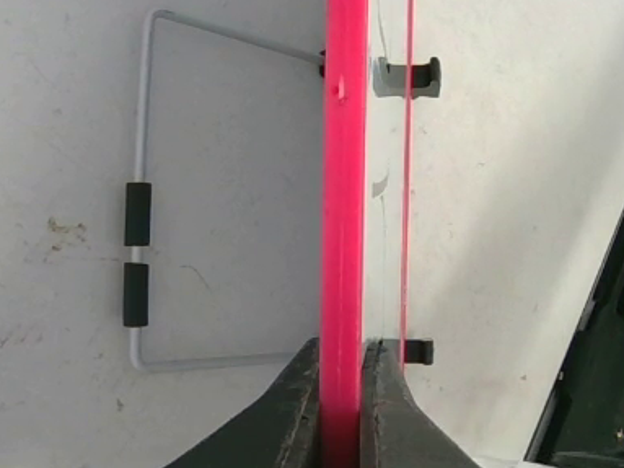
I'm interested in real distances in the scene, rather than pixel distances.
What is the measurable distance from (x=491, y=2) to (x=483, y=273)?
178 mm

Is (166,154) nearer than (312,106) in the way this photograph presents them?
Yes

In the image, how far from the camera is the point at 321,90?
37.5cm

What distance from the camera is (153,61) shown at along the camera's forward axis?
313 mm

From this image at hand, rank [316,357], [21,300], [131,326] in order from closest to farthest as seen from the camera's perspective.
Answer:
[316,357] < [21,300] < [131,326]

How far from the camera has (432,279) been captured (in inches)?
16.77

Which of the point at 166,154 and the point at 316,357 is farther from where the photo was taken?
the point at 166,154

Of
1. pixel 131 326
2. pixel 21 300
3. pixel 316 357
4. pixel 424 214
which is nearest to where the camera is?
pixel 316 357

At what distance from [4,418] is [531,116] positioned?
38.4 centimetres

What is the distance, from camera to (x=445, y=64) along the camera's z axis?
43.4cm

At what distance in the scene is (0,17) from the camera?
0.902ft

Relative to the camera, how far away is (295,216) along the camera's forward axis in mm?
361

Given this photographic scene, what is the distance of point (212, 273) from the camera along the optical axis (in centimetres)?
33.0

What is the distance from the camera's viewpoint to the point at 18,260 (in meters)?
0.276

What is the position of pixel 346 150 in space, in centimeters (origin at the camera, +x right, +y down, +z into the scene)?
(0.5, -1.2, 10.6)

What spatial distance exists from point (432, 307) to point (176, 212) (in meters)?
0.179

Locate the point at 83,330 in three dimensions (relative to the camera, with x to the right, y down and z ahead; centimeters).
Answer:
(-9.2, 3.9, 29.2)

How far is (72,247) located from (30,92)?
2.40 inches

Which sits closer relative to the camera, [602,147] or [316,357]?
[316,357]

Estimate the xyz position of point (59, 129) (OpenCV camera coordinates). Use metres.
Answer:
(-0.098, -0.040, 0.288)

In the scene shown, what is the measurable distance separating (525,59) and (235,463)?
1.511 feet

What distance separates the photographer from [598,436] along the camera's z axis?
0.551m

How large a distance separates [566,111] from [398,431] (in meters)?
0.483
